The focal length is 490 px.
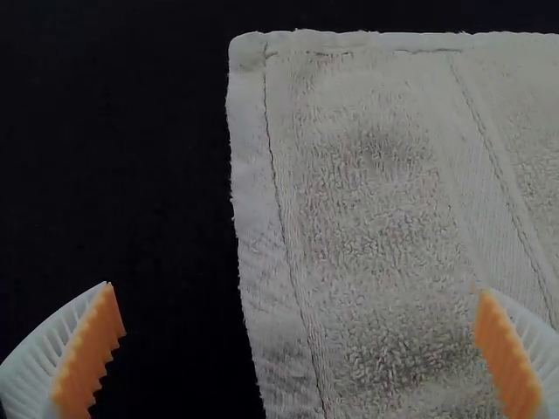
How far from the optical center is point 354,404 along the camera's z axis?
0.373 feet

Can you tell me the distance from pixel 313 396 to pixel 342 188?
6.0cm

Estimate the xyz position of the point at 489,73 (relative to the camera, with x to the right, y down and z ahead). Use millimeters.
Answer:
(71, -54, 161)

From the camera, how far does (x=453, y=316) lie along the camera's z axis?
123 mm

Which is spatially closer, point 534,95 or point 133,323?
point 133,323

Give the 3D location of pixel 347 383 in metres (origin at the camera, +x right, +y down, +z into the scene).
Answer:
(0.012, 0.042, 0.116)

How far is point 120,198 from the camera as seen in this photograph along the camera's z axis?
0.139 m

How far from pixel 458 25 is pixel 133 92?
13.0 centimetres

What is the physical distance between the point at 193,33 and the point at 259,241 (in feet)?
0.299

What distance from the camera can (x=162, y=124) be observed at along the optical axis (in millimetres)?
151

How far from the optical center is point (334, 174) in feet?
0.465

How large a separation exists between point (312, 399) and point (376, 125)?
0.281ft

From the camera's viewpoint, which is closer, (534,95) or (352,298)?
(352,298)

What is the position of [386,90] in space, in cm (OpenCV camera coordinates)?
(2.9, -4.3, 15.6)

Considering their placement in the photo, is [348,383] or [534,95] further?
[534,95]

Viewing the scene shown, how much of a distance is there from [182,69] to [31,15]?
0.108 m

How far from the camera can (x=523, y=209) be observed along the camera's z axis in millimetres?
137

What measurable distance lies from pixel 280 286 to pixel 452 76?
0.319ft

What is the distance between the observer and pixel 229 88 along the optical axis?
0.157m

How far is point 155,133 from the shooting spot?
0.490 ft

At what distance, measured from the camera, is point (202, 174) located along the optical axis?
14.3cm
